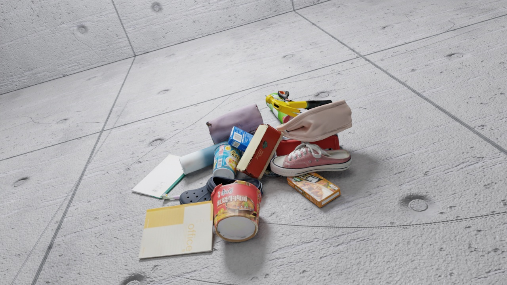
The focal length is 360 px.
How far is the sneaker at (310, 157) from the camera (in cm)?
106.7
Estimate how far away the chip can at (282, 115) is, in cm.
142.9
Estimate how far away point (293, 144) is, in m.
1.135
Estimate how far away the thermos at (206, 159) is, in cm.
127.1
